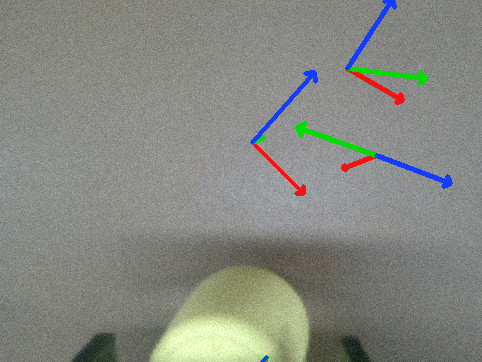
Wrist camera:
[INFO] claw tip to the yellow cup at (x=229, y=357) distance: 3 cm.
